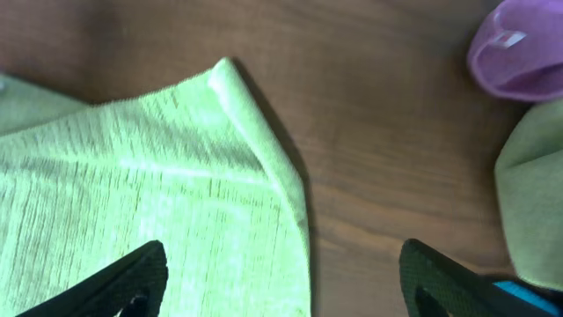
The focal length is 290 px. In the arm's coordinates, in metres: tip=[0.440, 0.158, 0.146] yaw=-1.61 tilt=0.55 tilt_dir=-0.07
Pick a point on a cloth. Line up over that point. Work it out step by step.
Cloth: at (161, 166)
Spot straight below the gripper: (276, 219)
Error right in the picture ≈ -0.102 m
Error up in the picture ≈ 0.045 m
Picture right, in the arm's axes = (cos(yaw), sin(yaw)) = (cos(-1.61), sin(-1.61)) = (-0.039, -0.999)
Picture up, in the arm's axes = (-sin(yaw), cos(yaw)) = (0.999, -0.039)
Move = error right × picture right + error up × picture up = -0.102 × (-0.039, -0.999) + 0.045 × (0.999, -0.039) = (0.049, 0.100) m
Goal = tip + move = (0.440, 0.158) + (0.049, 0.100) = (0.489, 0.258) m
Distance to move = √(0.049² + 0.100²) = 0.111 m
Lined up to begin with (within 0.02 m)? 0.111 ≥ 0.02, so no
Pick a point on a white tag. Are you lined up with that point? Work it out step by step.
White tag: at (508, 38)
Spot straight below the gripper: (276, 219)
Error right in the picture ≈ 0.201 m
Error up in the picture ≈ 0.157 m
Picture right, in the arm's axes = (cos(yaw), sin(yaw)) = (cos(-1.61), sin(-1.61)) = (-0.039, -0.999)
Picture up, in the arm's axes = (-sin(yaw), cos(yaw)) = (0.999, -0.039)
Move = error right × picture right + error up × picture up = 0.201 × (-0.039, -0.999) + 0.157 × (0.999, -0.039) = (0.149, -0.207) m
Goal = tip + move = (0.440, 0.158) + (0.149, -0.207) = (0.589, -0.049) m
Distance to move = √(0.149² + (-0.207)²) = 0.255 m
Lined up (within 0.02 m)? 0.255 ≥ 0.02, so no
